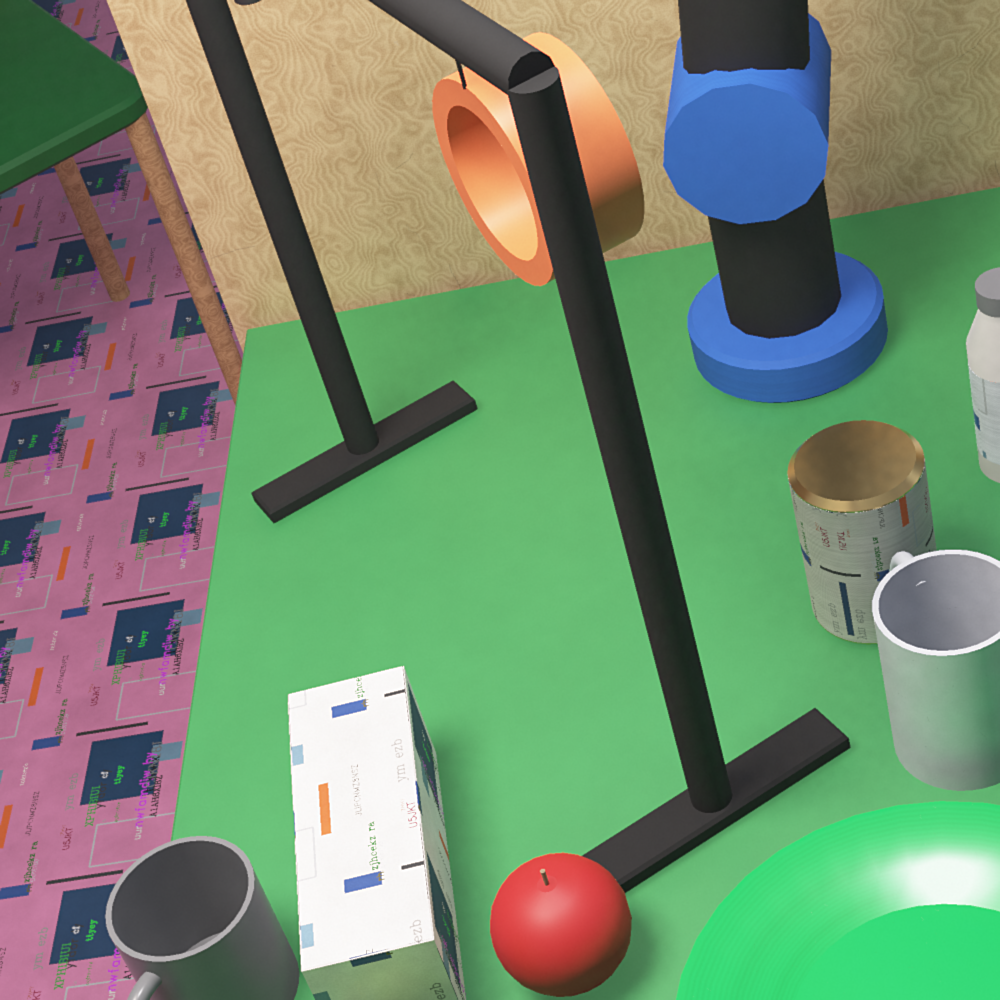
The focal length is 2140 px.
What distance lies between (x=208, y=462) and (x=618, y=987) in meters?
1.589

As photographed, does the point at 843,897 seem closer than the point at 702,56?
Yes

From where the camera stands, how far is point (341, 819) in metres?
1.098

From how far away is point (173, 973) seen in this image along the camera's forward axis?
1054 millimetres

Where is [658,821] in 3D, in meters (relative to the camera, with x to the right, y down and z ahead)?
(0.084, 0.170, 1.130)

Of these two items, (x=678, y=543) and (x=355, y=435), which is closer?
(x=678, y=543)

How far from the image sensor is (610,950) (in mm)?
1043

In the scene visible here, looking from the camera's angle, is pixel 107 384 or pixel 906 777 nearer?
pixel 906 777

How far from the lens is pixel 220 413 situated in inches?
104.25

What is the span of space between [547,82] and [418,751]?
428 mm

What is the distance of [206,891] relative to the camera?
1130 mm

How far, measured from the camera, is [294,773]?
44.48 inches

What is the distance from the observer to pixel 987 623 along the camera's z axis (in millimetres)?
1123

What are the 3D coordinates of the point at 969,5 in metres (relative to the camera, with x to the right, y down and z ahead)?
(0.311, -0.328, 1.416)

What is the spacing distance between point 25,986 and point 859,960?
119.2 cm

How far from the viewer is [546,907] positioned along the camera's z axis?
1039 mm

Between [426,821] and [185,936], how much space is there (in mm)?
151
